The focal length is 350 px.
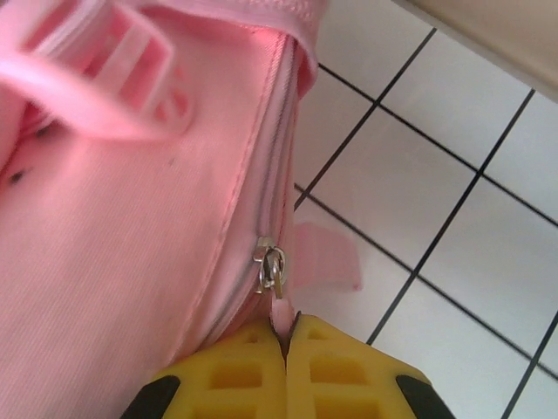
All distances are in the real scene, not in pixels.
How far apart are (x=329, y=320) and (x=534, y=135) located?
0.230 m

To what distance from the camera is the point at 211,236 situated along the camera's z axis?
0.083m

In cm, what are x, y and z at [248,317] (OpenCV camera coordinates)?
(-0.8, 2.6, 8.7)

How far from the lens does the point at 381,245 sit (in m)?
0.257

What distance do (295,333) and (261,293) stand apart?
1.3cm

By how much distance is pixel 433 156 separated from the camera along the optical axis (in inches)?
10.89

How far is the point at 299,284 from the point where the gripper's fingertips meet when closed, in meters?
0.156

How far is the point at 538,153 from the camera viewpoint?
280 mm

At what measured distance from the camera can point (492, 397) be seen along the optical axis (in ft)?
0.765

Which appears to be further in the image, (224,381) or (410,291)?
(410,291)

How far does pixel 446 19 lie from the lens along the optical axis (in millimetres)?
311

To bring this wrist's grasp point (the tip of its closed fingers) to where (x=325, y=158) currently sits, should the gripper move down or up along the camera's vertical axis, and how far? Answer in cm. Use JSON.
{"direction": "up", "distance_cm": 7.8}

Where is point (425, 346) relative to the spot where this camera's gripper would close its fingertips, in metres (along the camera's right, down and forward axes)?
(0.101, 0.059, 0.147)

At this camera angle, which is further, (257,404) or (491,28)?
(491,28)

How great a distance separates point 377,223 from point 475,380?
4.99 inches

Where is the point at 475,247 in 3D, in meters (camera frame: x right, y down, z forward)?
(0.149, 0.026, 0.259)

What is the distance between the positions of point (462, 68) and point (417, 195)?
129mm

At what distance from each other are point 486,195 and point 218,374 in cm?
27.2

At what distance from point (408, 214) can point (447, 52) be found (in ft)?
0.513

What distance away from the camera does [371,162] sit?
274 mm

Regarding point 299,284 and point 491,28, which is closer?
point 299,284

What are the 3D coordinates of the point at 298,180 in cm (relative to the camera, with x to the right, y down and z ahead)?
(1.5, -2.6, 26.8)

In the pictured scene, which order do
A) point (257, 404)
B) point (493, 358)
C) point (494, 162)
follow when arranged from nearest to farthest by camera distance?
point (257, 404)
point (493, 358)
point (494, 162)

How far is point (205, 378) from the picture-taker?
0.210 ft

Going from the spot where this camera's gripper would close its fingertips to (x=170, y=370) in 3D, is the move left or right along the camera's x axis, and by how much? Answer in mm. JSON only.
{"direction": "left", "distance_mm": 23}

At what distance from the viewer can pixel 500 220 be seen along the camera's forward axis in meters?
0.265

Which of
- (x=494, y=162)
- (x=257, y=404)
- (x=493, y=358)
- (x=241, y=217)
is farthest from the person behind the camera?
(x=494, y=162)
